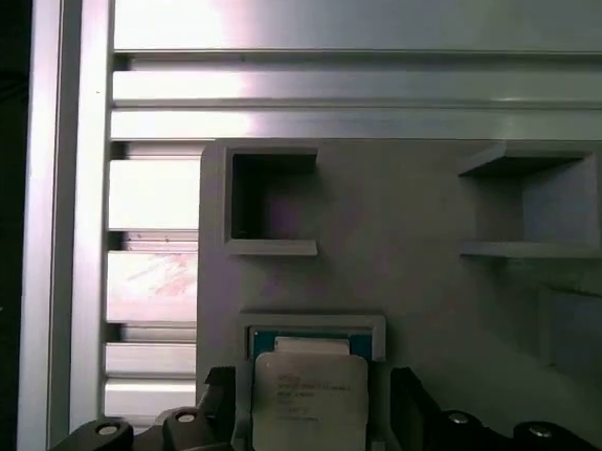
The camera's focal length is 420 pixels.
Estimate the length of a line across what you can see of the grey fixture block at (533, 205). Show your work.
Physical span ≈ 3.8 cm
Edges: (533, 143), (533, 257)
Apparent span = 257 − 143 = 114 px
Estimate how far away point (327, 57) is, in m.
0.184
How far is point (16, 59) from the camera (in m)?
1.045
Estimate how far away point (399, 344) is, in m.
0.170
